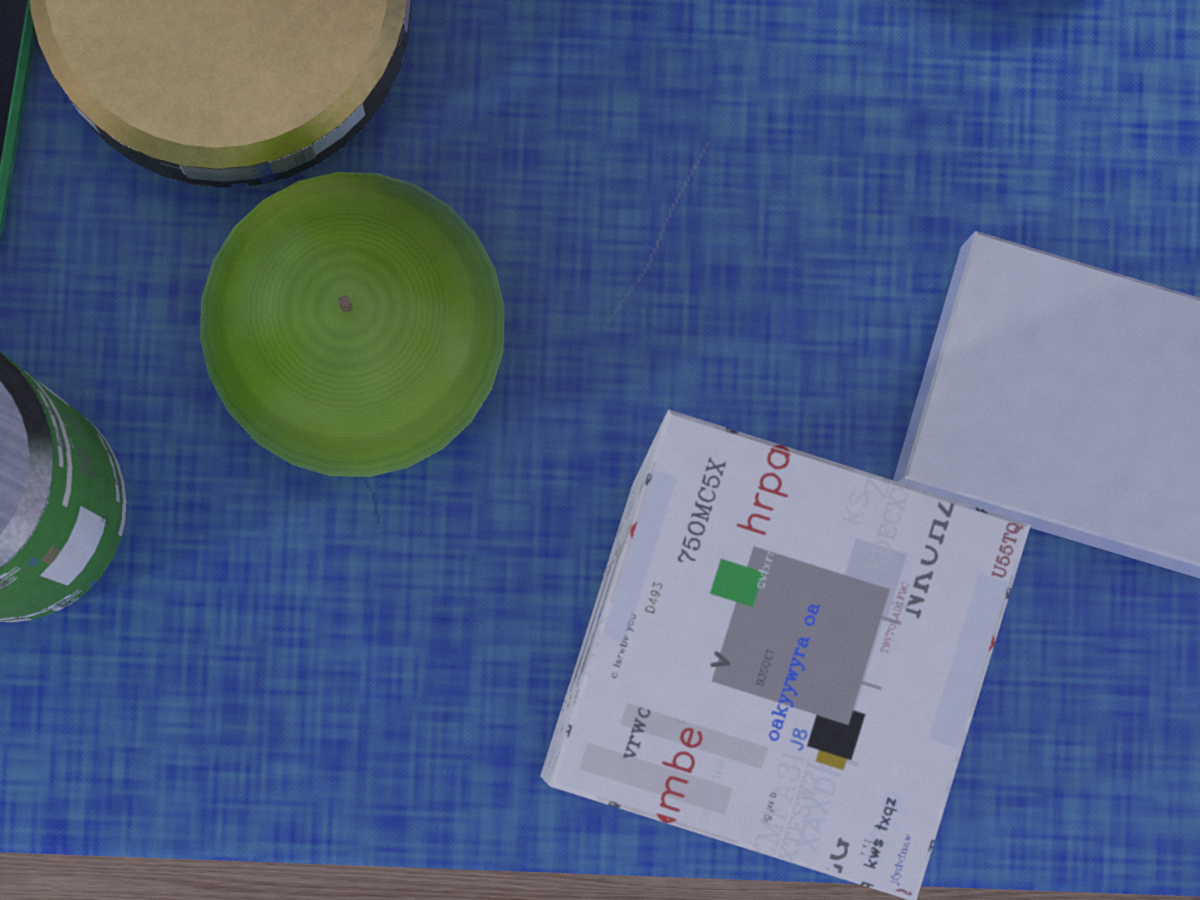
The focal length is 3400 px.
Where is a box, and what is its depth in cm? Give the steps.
Position in the image: (785, 654)
Edge pixels: (727, 841), (845, 466)
Size in the image = sqrt((845 - 727)**2 + (841 - 466)**2) = 393 px
True size ~ 7.0 cm
Distance from the camera = focal length * true size / size in the image = 3400 * 7.0 / 393 = 60.6 cm
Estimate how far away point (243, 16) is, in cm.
76.0
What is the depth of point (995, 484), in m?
0.764
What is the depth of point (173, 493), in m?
0.786
